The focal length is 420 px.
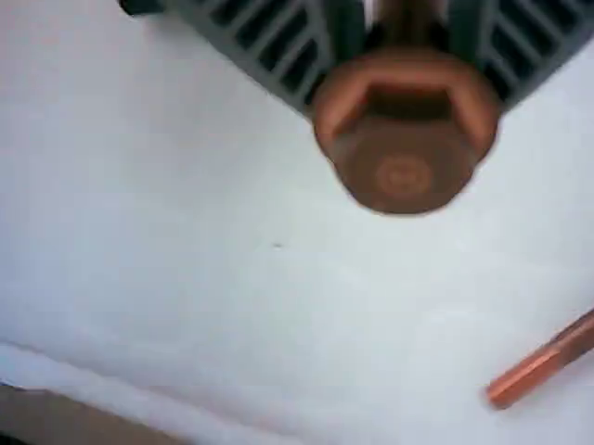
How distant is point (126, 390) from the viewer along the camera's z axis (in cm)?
26.8

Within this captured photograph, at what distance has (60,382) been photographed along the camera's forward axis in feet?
0.85

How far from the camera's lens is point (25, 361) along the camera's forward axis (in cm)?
25.4

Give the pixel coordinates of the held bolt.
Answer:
(403, 140)
